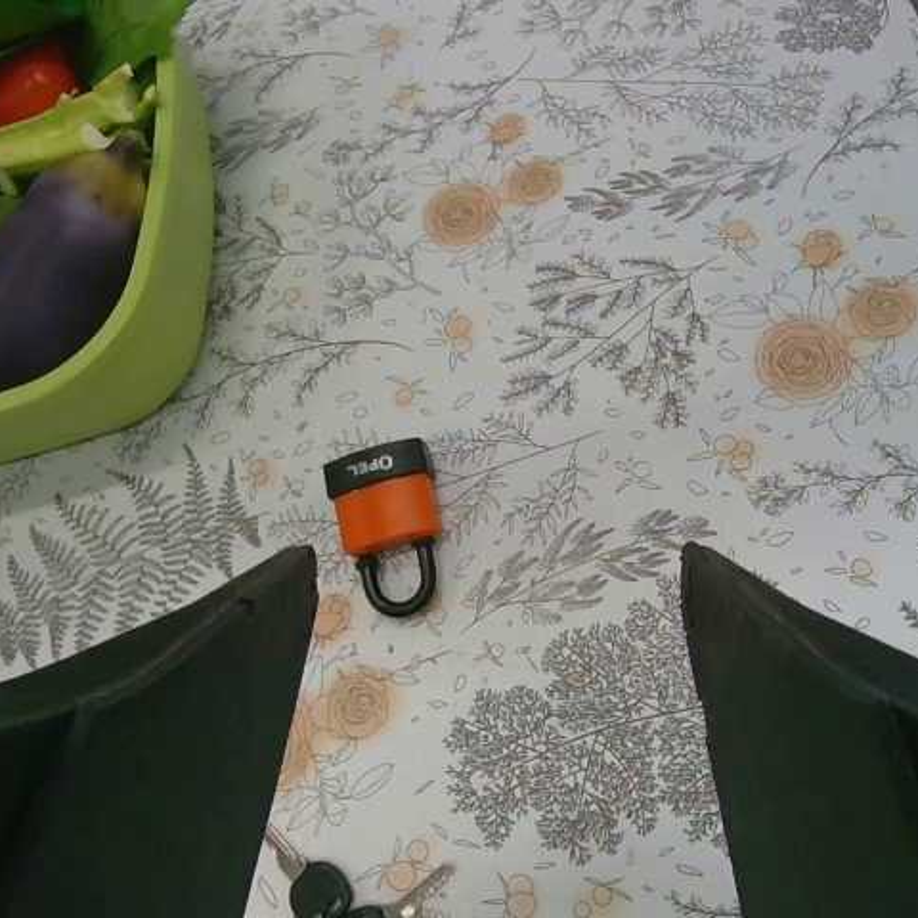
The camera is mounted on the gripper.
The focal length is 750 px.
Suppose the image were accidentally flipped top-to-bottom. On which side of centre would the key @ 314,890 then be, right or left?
left
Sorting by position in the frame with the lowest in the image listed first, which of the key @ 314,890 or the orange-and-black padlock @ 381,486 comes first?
the key
